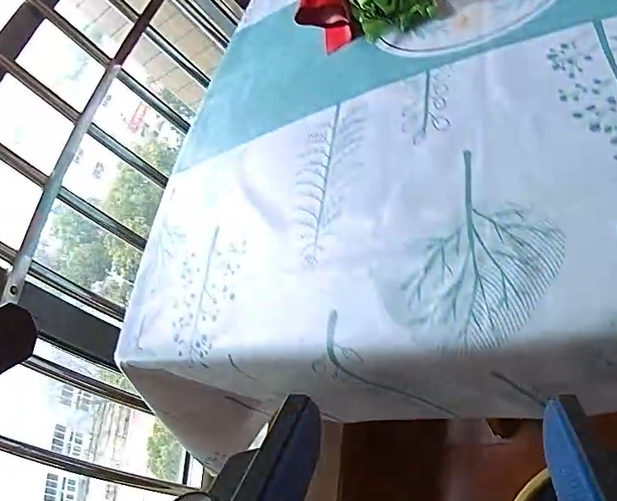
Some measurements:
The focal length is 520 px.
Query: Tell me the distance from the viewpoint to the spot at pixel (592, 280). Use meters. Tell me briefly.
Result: The spot at pixel (592, 280) lies at roughly 0.227 metres from the camera.
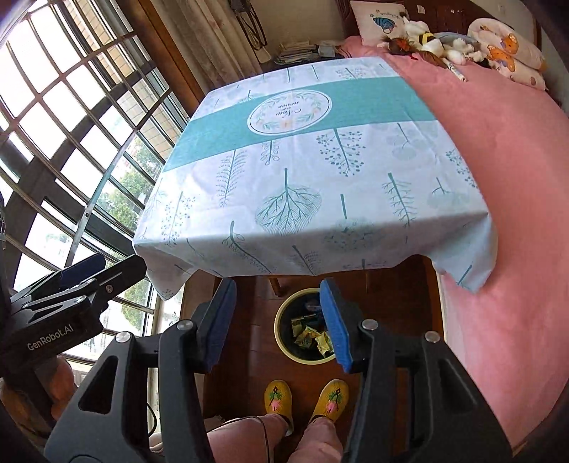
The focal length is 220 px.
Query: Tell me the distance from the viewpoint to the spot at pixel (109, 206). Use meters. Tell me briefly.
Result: The spot at pixel (109, 206) lies at roughly 0.605 metres from the camera.
